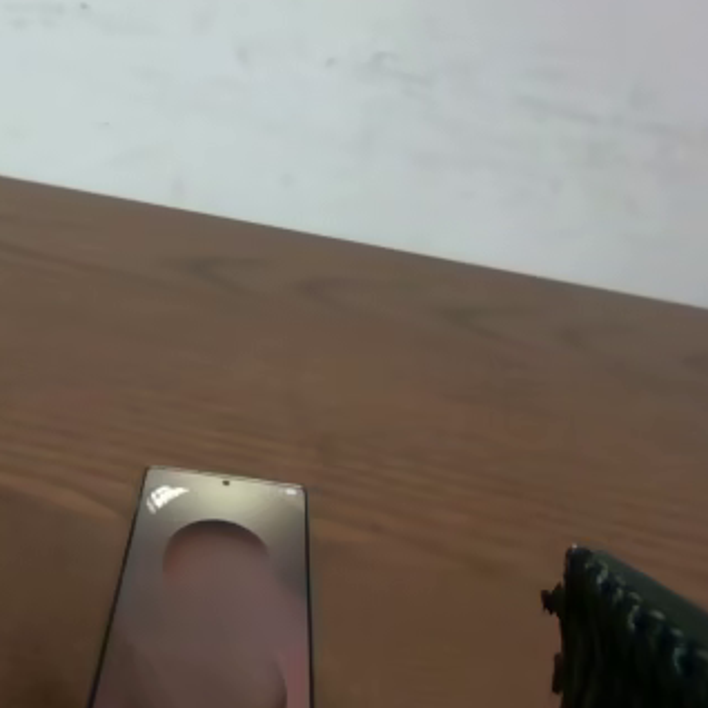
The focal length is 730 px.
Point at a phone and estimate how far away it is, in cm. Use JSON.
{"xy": [203, 662], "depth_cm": 26.7}
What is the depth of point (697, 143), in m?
0.58
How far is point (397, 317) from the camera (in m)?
0.52
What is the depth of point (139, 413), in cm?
38.0
